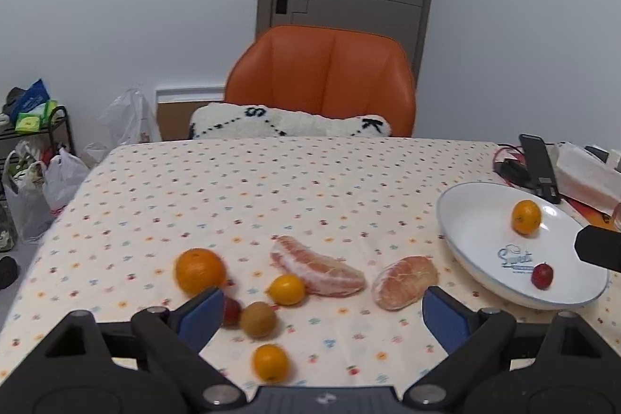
Could you tell me how far apart the brown fruit at (258,320) and the peeled citrus segment at (324,275) really are? A rough figure will do.
67 mm.
How long is the peeled citrus segment at (324,275), measured along its longest visible side? A rough figure will do.
81 mm.
